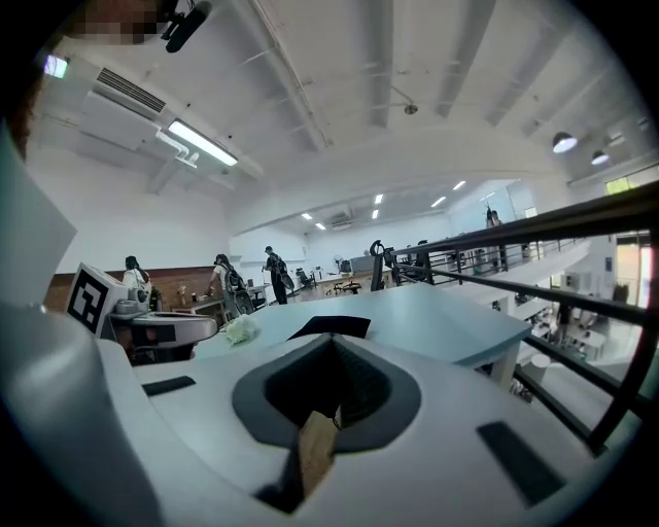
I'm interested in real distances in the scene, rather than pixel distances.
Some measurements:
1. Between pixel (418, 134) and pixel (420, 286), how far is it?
3.50 m
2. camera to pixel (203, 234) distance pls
2.91 m
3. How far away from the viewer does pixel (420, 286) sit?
0.88 m
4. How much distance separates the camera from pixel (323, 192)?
2.92 m
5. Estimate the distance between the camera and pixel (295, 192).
3.06 m
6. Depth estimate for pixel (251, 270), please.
4.27 m
